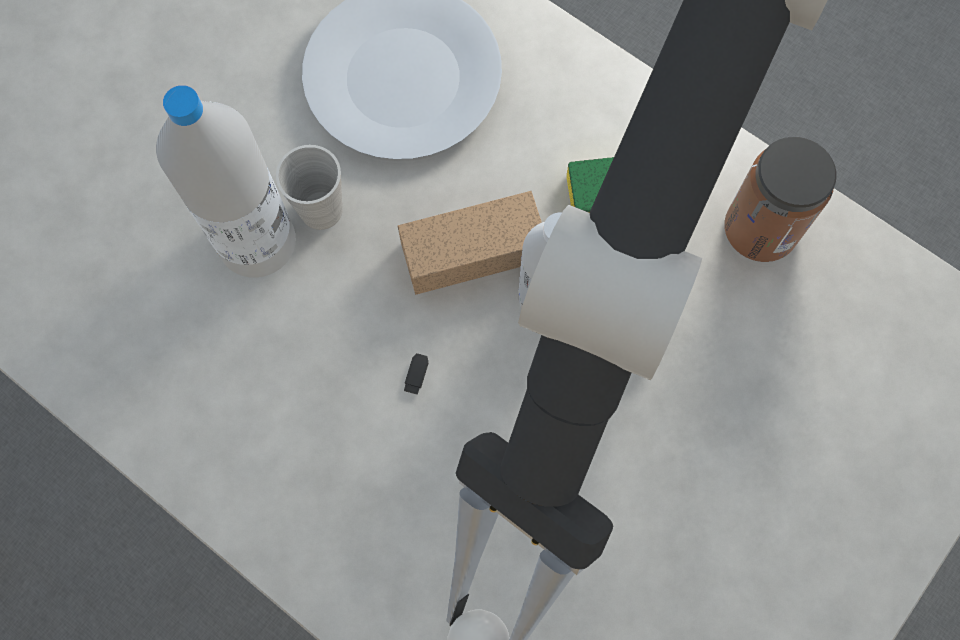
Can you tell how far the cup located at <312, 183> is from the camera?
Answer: Around 46.4 inches
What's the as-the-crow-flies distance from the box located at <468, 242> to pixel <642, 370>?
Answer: Around 23.5 inches
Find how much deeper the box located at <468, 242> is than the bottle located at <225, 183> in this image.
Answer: Around 6.8 inches
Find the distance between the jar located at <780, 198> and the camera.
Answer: Around 40.7 inches
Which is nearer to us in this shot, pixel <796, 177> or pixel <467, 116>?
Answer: Pixel <796, 177>
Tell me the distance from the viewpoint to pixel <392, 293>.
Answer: Around 45.8 inches
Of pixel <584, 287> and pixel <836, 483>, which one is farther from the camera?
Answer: Pixel <836, 483>
